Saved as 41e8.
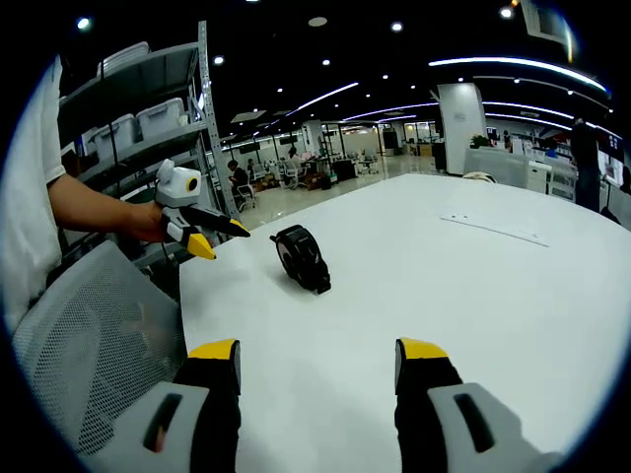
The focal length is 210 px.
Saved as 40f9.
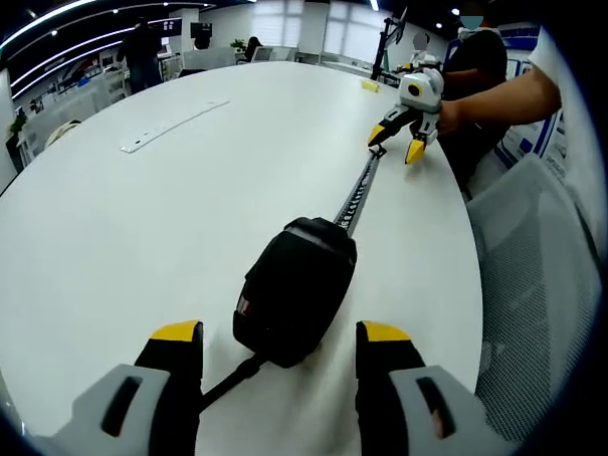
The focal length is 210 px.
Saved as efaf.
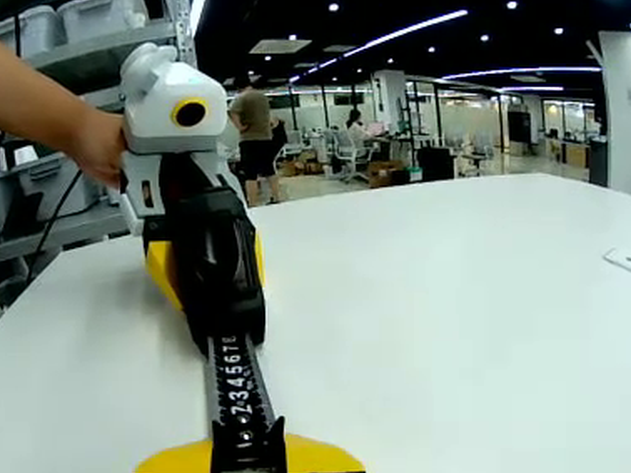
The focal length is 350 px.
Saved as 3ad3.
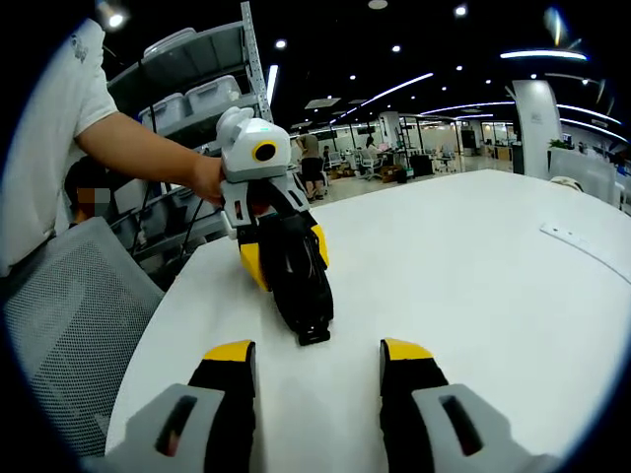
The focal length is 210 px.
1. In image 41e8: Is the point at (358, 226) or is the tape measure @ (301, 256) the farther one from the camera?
The point at (358, 226)
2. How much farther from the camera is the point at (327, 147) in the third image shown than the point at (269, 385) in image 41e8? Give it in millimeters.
5361 millimetres
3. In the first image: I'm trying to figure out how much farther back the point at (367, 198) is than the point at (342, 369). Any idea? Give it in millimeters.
534 millimetres
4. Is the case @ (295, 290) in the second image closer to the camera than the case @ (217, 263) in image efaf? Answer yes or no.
Yes
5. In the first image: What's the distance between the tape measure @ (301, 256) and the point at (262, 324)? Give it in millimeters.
109 millimetres
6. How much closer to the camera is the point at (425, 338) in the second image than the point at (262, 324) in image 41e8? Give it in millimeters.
109 millimetres
